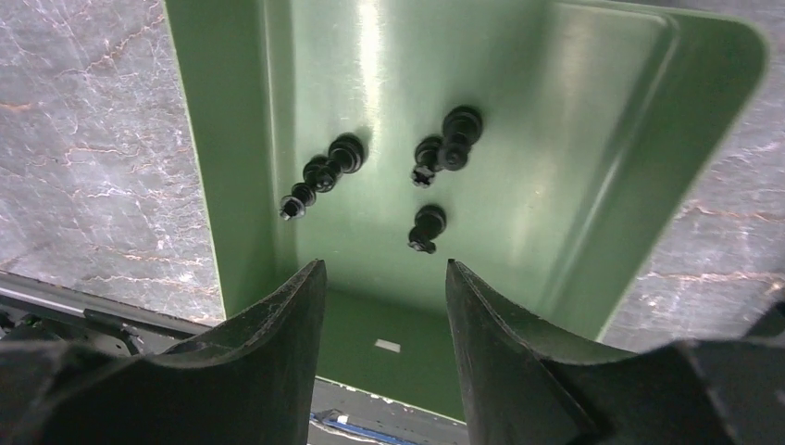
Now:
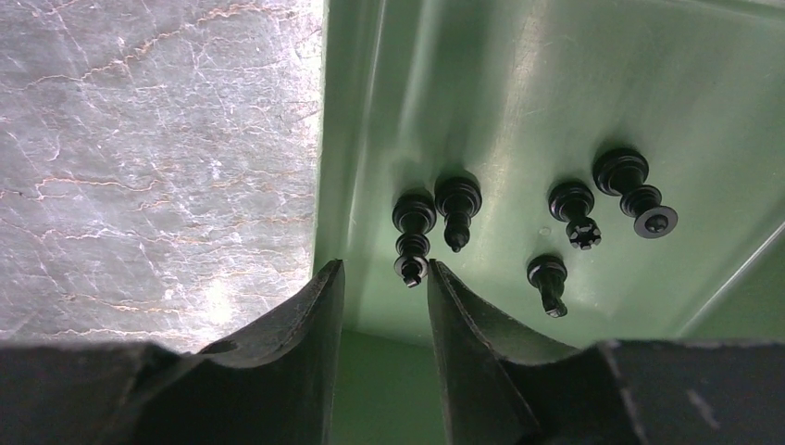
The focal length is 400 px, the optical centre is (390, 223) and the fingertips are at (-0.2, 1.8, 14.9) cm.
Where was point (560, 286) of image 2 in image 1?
[432, 230]
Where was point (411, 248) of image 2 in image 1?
[299, 191]
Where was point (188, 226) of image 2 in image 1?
[166, 185]
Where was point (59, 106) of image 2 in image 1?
[74, 92]
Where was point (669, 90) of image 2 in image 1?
[479, 56]
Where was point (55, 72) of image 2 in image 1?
[69, 67]
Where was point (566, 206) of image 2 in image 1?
[423, 156]
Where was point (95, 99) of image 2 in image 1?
[96, 85]
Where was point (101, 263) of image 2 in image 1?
[112, 218]
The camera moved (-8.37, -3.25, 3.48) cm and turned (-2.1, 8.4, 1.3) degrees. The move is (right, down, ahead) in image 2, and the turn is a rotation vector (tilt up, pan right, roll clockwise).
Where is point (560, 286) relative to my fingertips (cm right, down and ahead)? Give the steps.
In image 1: (432, 230)
Lens distortion: small
With the camera's turn undone = (432, 230) rotated by (2.1, -8.4, -1.3) degrees = (373, 215)
Parallax in x = 373 - 560 = -187 px
Pixels from centre = 373 - 390 = -17 px
Depth = (focal length * move right - pixels from centre * move ahead) / parallax = (400 * (-8.37) - (-17) * 3.48) / (-187) = (-3348 - (-59.16)) / (-187) = -3288.84 / (-187) = 17.6 cm
Right of the camera = (x - centre x) * depth / focal length = (560 - 390) * 17.6 / 400 = 7.5 cm
Down from the camera = (y - centre y) * depth / focal length = (286 - 223) * 17.6 / 400 = 2.8 cm
From the fingertips = (right, down, depth) - fingertips = (7.5, 2.8, 17.6) - (-0.2, 1.8, 14.9) = (7.7, 1.0, 2.7) cm
Between the fingers? no
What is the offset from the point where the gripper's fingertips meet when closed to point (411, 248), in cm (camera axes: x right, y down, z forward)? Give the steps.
In image 1: (299, 191)
Lens distortion: small
With the camera's turn undone = (299, 191) rotated by (2.1, -8.4, -1.3) degrees = (233, 177)
Parallax in x = 233 - 411 = -178 px
Pixels from centre = 233 - 390 = -157 px
Depth = (focal length * move right - pixels from centre * move ahead) / parallax = (400 * (-8.37) - (-157) * 3.48) / (-178) = (-3348 - (-546.36)) / (-178) = -2801.64 / (-178) = 15.7 cm
Right of the camera = (x - centre x) * depth / focal length = (411 - 390) * 15.7 / 400 = 0.8 cm
Down from the camera = (y - centre y) * depth / focal length = (248 - 223) * 15.7 / 400 = 1.0 cm
From the fingertips = (right, down, depth) - fingertips = (0.8, 1.0, 15.7) - (-0.2, 1.8, 14.9) = (1.0, -0.8, 0.8) cm
Between the fingers? maybe
